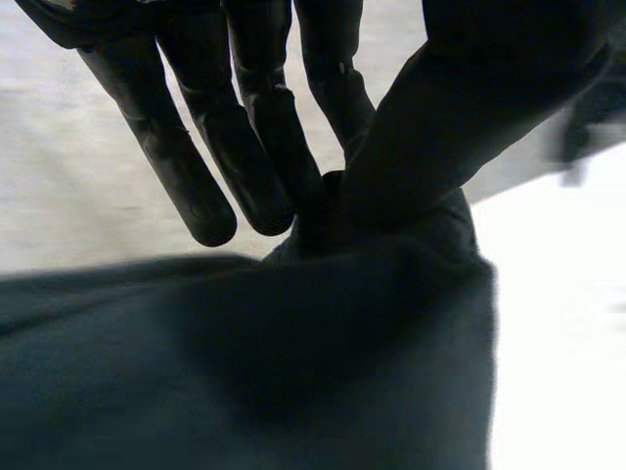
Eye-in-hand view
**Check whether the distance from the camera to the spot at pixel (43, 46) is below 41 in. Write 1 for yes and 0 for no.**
1

